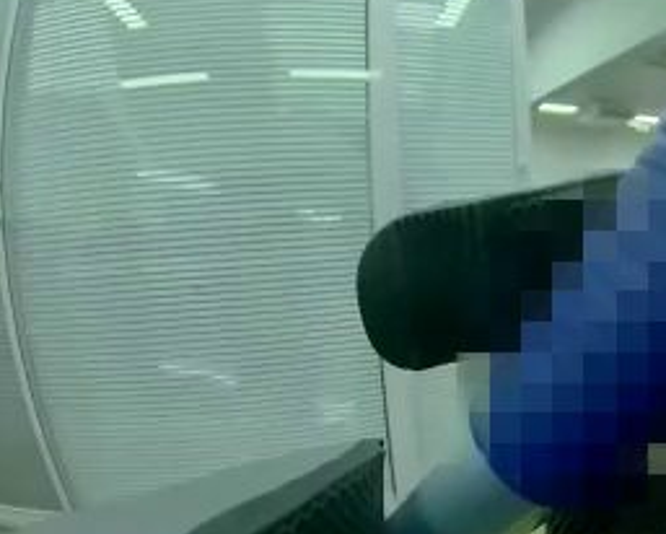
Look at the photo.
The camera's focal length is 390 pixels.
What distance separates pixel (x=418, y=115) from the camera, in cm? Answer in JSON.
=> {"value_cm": 115.1}
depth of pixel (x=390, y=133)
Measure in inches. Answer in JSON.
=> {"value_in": 45.5}
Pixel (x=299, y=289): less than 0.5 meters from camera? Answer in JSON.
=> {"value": false}
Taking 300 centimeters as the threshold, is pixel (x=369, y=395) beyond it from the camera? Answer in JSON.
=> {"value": false}
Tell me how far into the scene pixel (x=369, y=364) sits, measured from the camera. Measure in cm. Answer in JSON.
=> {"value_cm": 126.6}
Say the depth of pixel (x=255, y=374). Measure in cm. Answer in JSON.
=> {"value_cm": 126.8}
